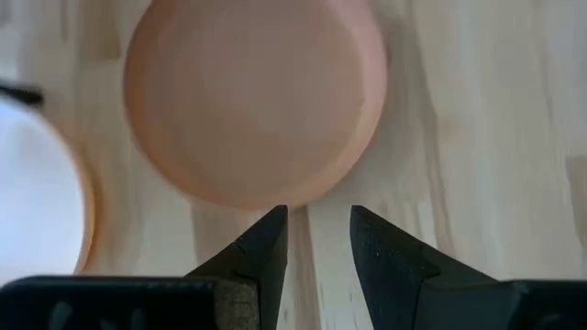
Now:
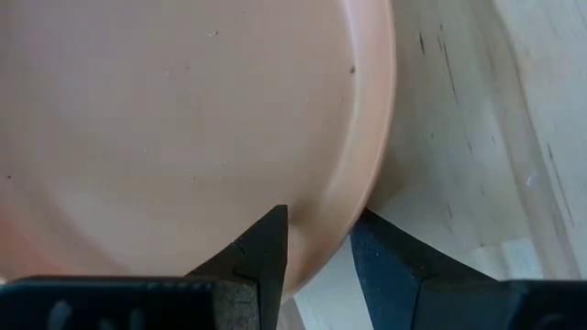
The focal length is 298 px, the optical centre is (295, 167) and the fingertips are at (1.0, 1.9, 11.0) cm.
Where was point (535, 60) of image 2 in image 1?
[445, 122]
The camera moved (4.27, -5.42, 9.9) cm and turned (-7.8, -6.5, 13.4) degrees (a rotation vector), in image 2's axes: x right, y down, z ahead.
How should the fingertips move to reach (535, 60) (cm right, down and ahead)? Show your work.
Match in image 1: (445, 122)
Lens distortion: small
With the camera's turn undone = (445, 122) rotated by (7.8, 6.5, -13.4) degrees = (476, 33)
Disparity in x = 476 − 535 = -59 px
Pixels from centre = 476 − 295 = 181 px
Depth = (focal length × move right − pixels from centre × move ahead) ÷ disparity = (298 × 4.27 − 181 × 9.9) ÷ (-59) = (1272.46 − 1791.9) ÷ (-59) = -519.44 ÷ (-59) = 8.8 cm
Right of the camera = (x − centre x) × depth ÷ focal length = (535 − 295) × 8.8 ÷ 298 = 7.1 cm
Down from the camera = (y − centre y) × depth ÷ focal length = (60 − 167) × 8.8 ÷ 298 = -3.2 cm
From the fingertips = (right, down, depth) − fingertips = (7.1, -3.2, 8.8) − (1.0, 1.9, 11.0) = (6.1, -5.1, -2.2) cm
Between the fingers? no
